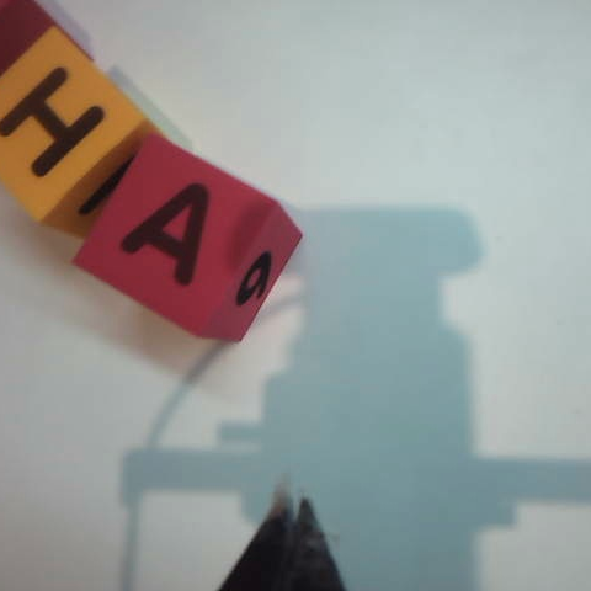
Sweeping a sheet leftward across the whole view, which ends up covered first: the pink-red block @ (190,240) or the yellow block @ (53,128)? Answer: the pink-red block
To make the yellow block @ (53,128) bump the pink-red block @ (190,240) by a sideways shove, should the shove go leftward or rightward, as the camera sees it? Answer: rightward
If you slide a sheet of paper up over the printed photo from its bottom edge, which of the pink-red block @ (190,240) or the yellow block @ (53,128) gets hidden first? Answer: the pink-red block
